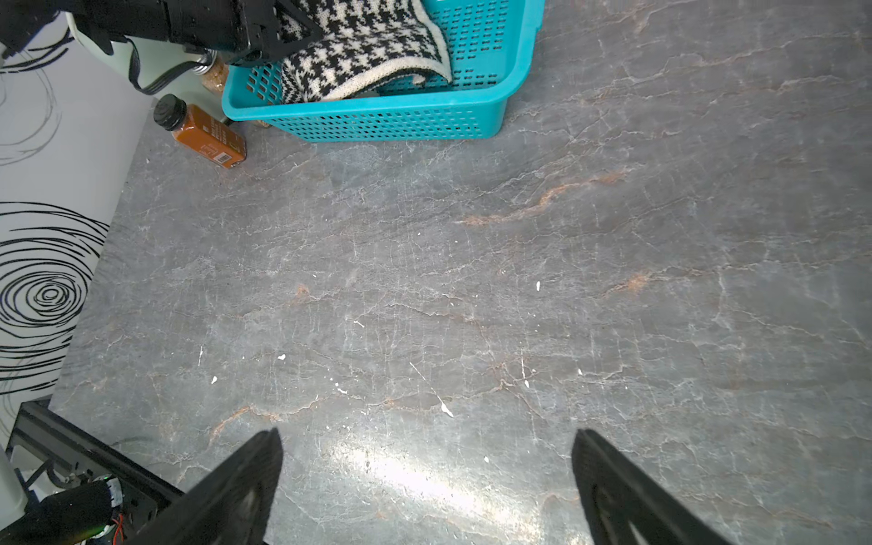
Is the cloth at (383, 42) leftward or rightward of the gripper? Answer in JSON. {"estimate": "left"}
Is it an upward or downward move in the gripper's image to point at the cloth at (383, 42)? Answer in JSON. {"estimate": "up"}
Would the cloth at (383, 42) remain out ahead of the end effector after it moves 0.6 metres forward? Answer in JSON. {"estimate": false}
